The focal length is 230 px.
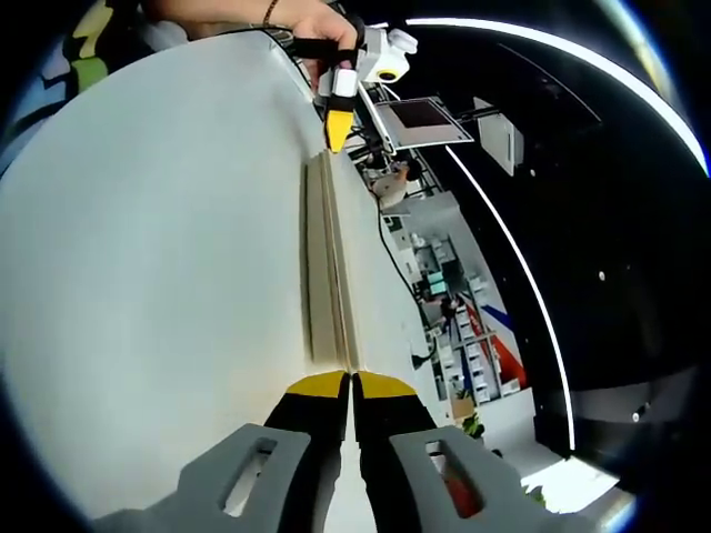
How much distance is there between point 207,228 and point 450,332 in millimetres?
5062

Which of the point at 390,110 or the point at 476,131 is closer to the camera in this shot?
the point at 390,110

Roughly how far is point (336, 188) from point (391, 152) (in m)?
0.437

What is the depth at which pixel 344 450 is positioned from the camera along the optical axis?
0.416 feet

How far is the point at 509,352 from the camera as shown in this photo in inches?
151.26

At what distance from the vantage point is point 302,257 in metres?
0.176

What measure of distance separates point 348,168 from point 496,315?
5088 mm

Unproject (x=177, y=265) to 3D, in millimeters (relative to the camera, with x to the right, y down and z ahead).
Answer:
(-67, 0, 72)

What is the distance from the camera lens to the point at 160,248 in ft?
0.216

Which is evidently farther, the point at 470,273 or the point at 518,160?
the point at 470,273

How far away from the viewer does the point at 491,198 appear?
151.97 inches

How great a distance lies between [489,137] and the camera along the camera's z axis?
2.648 m

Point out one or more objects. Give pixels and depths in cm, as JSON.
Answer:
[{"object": "case", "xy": [327, 267], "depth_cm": 17.1}, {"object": "screen", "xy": [422, 117], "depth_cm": 63.8}]

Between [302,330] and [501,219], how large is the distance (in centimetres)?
455.7

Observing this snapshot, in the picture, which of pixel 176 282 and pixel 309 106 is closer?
pixel 176 282

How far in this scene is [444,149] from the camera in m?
4.811

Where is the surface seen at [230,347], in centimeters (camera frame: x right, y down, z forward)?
(-5.1, 3.4, 8.5)

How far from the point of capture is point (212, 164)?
104 mm
